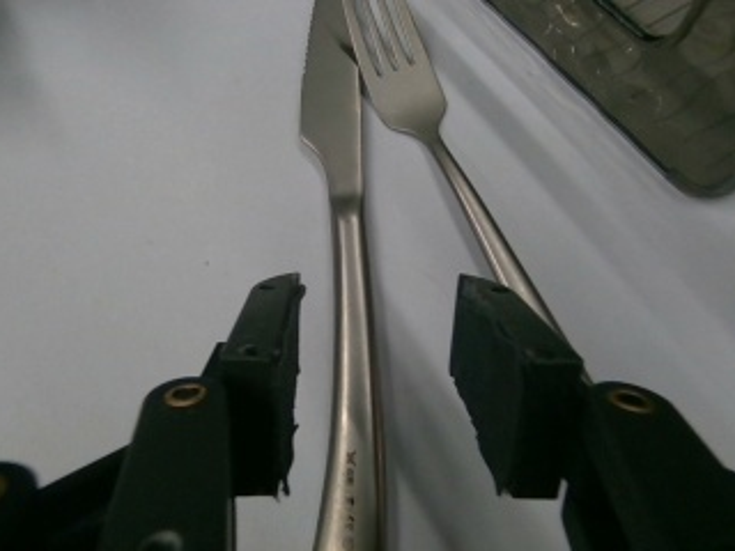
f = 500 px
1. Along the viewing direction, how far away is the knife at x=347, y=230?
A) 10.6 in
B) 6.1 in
B)
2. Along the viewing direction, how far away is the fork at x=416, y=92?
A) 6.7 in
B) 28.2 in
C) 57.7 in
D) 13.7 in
A)
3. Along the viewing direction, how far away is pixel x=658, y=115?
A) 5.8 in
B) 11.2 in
A)
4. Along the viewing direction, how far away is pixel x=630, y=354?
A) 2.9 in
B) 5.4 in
B)
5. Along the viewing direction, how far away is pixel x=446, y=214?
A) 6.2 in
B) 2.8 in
A)
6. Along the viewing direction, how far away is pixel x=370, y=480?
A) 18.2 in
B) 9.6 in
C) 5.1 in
C)
